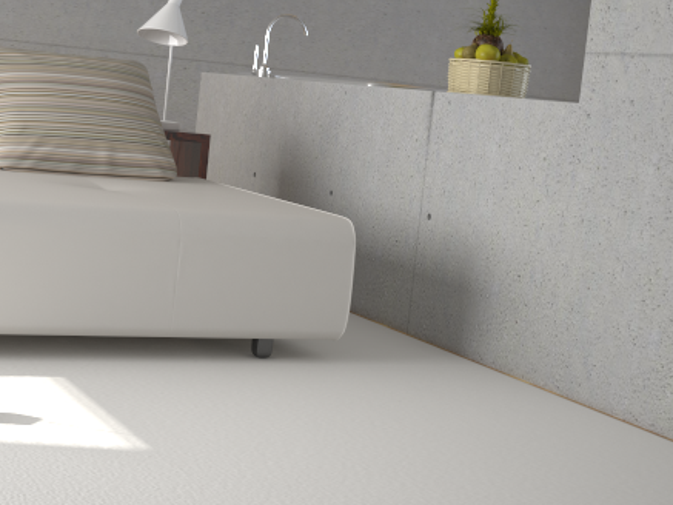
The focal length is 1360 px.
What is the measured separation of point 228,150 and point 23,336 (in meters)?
2.83

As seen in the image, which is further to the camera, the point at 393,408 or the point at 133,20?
the point at 133,20

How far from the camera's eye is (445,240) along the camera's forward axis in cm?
549

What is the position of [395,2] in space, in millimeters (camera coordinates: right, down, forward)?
(399, -1719, 9335)

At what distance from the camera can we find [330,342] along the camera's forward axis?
5.32 m

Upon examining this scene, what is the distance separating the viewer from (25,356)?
443 cm

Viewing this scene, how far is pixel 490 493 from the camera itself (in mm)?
3490

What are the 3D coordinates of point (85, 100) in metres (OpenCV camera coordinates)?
(-1.06, -0.64, 5.65)

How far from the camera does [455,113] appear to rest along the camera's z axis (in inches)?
215

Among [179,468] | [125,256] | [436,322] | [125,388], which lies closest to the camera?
[179,468]

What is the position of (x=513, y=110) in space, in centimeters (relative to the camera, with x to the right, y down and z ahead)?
(66, -53, 512)

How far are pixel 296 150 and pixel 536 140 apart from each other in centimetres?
193

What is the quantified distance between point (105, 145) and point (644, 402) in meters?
2.42

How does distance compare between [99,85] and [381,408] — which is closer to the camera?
[381,408]

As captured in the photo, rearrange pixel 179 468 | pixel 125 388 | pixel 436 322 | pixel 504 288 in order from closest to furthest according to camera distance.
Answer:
pixel 179 468 < pixel 125 388 < pixel 504 288 < pixel 436 322

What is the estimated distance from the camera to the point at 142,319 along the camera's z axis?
4514mm

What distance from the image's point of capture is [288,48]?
901cm

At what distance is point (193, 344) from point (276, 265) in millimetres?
496

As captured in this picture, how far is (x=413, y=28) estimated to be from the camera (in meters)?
9.43

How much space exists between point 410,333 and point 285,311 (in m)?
1.06

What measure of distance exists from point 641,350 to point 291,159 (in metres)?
2.66

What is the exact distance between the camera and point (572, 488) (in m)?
3.63

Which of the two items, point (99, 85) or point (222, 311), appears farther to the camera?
point (99, 85)
